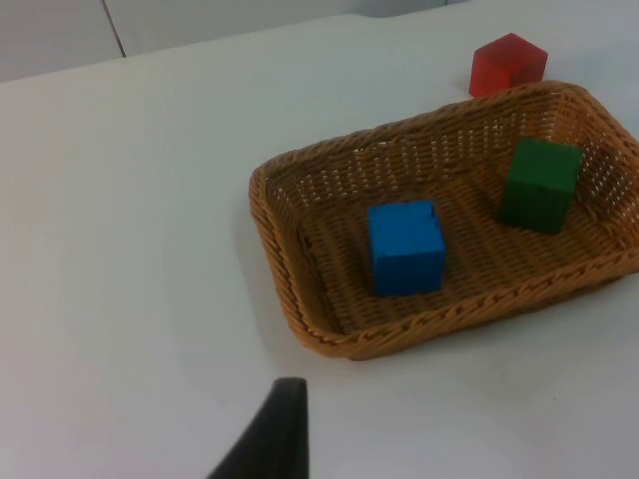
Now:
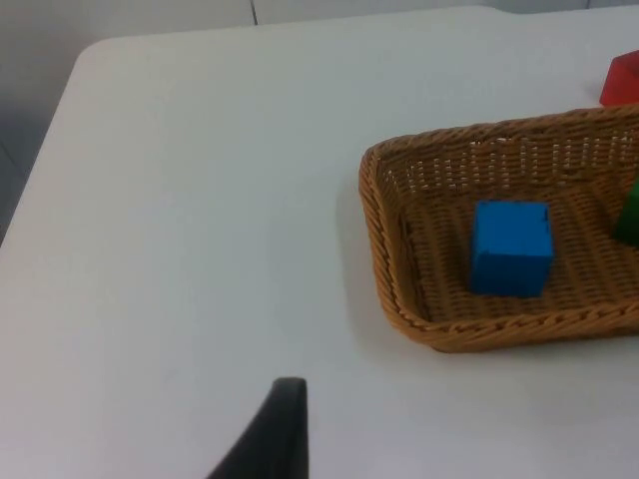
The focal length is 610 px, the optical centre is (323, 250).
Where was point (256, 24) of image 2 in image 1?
[123, 56]
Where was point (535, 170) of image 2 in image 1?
[419, 168]
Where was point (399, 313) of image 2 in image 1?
[308, 331]
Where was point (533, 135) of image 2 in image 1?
[411, 135]
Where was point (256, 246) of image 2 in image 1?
[155, 285]
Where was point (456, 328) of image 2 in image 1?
[365, 337]
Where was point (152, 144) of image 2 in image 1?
[27, 194]
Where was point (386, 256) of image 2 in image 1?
[287, 276]
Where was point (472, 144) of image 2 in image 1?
[355, 151]
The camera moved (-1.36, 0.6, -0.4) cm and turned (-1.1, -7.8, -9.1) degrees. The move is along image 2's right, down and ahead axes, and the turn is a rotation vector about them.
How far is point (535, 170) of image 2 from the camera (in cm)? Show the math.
Match in image 1: (419, 168)
Lens distortion: small
Corrected for the turn = (419, 168) rotated by (1.1, 7.8, 9.1) degrees = (520, 177)
Parallax in x = 520 - 535 = -15 px
Pixels from centre = 520 - 323 = 197 px
Depth = (focal length × move right - pixels from centre × move ahead) / parallax = (610 × (-1.36) - 197 × (-0.4)) / (-15) = (-829.6 - (-78.8)) / (-15) = -750.8 / (-15) = 50.1 cm
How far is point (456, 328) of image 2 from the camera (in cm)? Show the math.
Match in image 1: (365, 337)
Lens distortion: small
Corrected for the turn = (365, 337) rotated by (1.1, 7.8, 9.1) degrees = (435, 339)
Parallax in x = 435 - 456 = -21 px
Pixels from centre = 435 - 323 = 112 px
Depth = (focal length × move right - pixels from centre × move ahead) / parallax = (610 × (-1.36) - 112 × (-0.4)) / (-21) = (-829.6 - (-44.8)) / (-21) = -784.8 / (-21) = 37.4 cm
